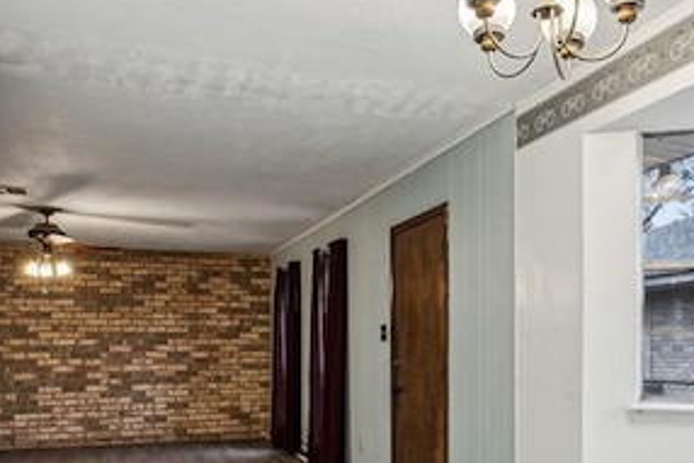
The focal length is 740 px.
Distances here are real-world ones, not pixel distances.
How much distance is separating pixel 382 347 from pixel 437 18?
3.24 meters

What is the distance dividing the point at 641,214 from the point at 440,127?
139 cm

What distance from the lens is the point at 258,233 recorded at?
8019 millimetres

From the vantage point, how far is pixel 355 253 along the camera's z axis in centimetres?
638

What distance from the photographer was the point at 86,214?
7.11m

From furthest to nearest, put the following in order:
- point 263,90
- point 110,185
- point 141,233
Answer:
1. point 141,233
2. point 110,185
3. point 263,90

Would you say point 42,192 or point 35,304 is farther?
point 35,304

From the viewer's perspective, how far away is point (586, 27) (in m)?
1.87

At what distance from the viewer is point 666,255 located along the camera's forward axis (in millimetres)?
3259

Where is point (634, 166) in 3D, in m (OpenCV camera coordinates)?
(1.30, -0.29, 3.29)

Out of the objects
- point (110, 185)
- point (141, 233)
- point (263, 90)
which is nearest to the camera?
point (263, 90)

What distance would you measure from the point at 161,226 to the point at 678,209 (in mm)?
5485

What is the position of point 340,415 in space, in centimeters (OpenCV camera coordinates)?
(-4, 163, 641)

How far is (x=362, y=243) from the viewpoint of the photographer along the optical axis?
6.19 metres

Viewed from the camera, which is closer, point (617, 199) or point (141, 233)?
point (617, 199)

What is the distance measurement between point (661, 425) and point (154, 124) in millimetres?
3115

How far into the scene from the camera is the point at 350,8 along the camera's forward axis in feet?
9.45

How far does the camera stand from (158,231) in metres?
7.94

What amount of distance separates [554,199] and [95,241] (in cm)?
640

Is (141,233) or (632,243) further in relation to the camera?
(141,233)

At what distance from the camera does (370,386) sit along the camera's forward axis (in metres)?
5.91

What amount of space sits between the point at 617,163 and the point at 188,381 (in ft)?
22.8

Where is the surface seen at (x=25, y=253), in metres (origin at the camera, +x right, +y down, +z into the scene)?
(-3.62, 0.30, 8.88)
